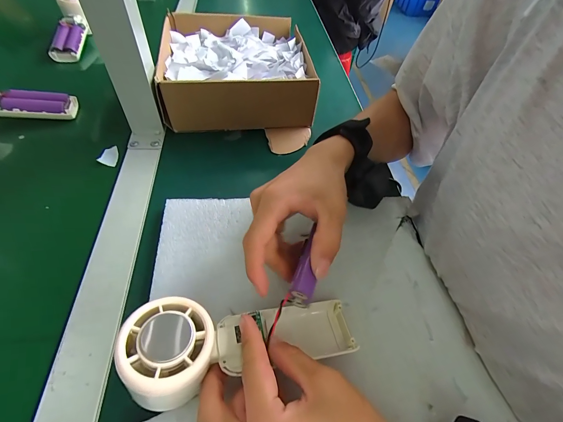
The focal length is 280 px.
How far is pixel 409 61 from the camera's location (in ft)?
1.00

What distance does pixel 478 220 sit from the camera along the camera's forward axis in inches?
8.30

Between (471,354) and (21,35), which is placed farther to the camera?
(21,35)

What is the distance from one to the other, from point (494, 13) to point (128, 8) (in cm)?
33.2

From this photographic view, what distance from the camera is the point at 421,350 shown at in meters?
0.23

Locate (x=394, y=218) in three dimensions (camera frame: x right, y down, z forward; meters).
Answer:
(0.130, 0.009, 0.322)

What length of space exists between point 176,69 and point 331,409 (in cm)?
38.9

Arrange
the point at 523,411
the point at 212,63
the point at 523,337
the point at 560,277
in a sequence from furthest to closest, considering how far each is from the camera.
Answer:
the point at 212,63, the point at 523,411, the point at 523,337, the point at 560,277

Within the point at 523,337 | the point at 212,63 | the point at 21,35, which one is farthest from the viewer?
the point at 21,35

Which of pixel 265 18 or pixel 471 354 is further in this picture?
pixel 265 18

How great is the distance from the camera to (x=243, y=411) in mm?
184

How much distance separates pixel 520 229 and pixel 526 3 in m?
0.17

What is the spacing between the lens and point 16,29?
1015 millimetres

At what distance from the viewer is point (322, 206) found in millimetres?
217

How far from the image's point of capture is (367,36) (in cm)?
123.9

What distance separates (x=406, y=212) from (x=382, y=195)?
6.6 centimetres

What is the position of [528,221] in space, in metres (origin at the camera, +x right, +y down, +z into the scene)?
(0.156, 0.007, 0.175)

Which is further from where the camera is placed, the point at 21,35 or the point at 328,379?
the point at 21,35

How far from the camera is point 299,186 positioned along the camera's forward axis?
0.22 m

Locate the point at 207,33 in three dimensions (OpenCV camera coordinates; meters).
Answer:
(-0.115, -0.277, 0.441)

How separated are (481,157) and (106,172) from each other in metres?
0.39

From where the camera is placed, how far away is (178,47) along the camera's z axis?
0.41 m

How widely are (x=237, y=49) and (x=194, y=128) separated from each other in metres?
0.14
